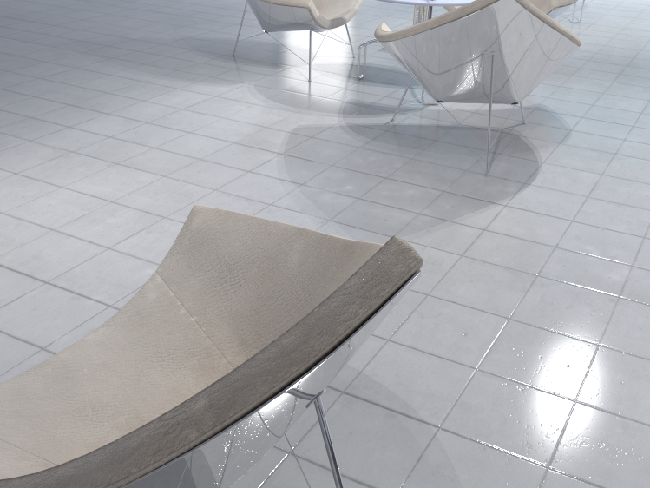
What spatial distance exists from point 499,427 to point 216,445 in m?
1.02

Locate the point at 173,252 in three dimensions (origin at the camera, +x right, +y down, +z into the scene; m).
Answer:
(-0.33, 0.02, 1.67)

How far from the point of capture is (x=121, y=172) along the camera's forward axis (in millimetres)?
3085

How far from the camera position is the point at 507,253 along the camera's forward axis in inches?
100

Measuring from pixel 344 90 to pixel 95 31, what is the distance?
7.07 ft

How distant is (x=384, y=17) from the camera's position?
6140 mm

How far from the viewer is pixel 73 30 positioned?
5.37 metres

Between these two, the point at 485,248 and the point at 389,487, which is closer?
the point at 389,487

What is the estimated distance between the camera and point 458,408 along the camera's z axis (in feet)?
6.02

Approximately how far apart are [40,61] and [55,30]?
2.85 feet

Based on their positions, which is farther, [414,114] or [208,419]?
[414,114]

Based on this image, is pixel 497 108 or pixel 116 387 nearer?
pixel 116 387

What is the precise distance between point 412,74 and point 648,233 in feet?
3.92

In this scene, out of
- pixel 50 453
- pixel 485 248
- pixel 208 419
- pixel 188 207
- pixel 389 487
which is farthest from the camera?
pixel 188 207

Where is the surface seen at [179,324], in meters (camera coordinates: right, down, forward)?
(-0.29, 0.16, 1.56)

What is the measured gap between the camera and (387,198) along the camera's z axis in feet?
9.59

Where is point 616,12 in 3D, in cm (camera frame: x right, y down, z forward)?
(257, -204, 667)

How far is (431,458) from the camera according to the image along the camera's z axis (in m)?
1.68

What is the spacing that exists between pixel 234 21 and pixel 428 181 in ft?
10.8

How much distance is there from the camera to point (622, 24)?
6.18m

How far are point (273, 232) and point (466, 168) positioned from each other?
178 centimetres

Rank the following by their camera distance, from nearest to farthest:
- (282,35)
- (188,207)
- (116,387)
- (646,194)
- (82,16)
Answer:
(116,387) < (188,207) < (646,194) < (282,35) < (82,16)

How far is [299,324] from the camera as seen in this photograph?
911 millimetres
